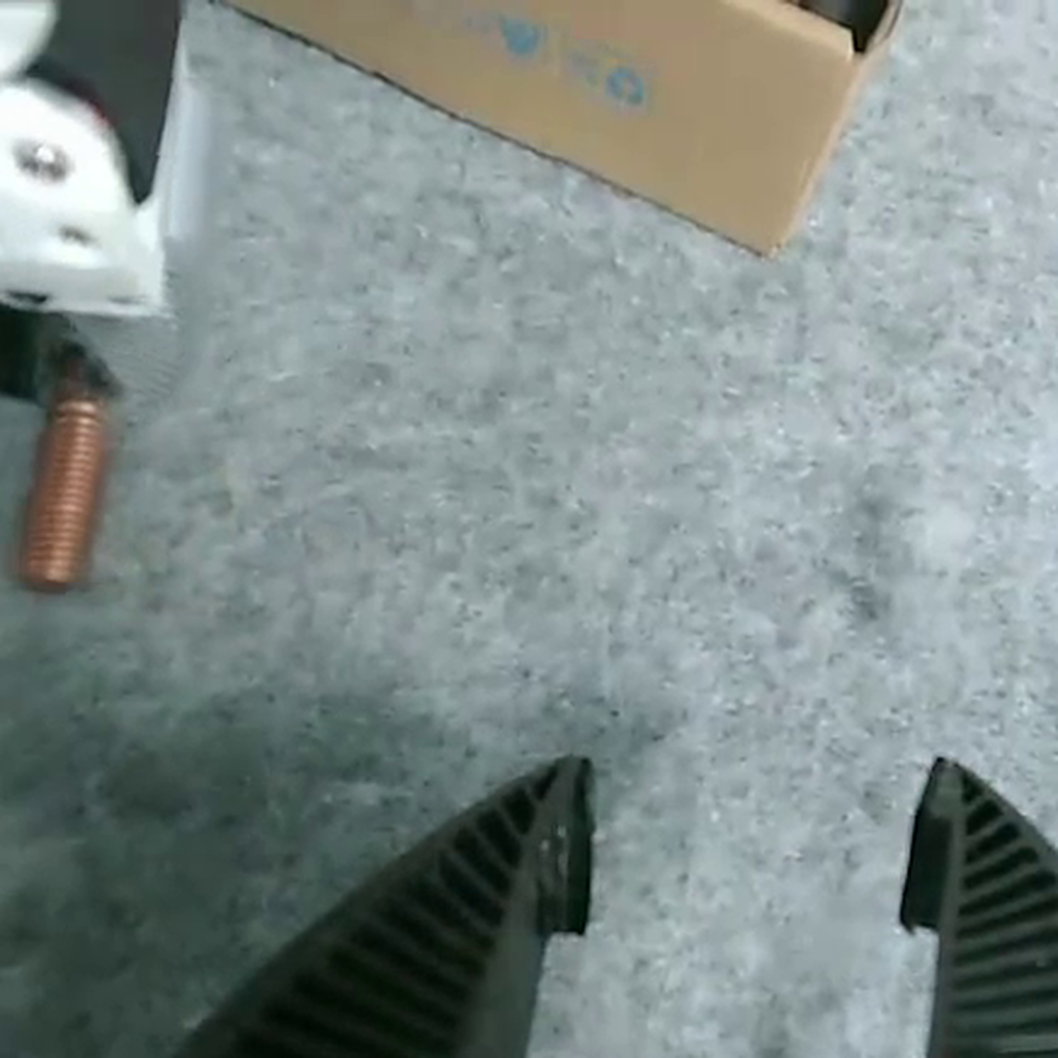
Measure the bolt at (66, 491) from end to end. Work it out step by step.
True size ~ 3.2 cm
Endpoints: (48, 590), (86, 384)
Size in pixels = sqrt((86 - 48)**2 + (590 - 384)**2) = 209 px
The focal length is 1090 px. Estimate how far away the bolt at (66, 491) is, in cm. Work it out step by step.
Distance = focal length * true size / size in pixels = 1090 * 3.2 / 209 = 16.7 cm
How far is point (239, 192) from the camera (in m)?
0.207
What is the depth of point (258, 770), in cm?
16.2
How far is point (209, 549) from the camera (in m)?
0.175
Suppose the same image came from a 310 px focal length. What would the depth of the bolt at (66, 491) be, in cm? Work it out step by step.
Distance = focal length * true size / size in pixels = 310 * 3.2 / 209 = 4.7 cm
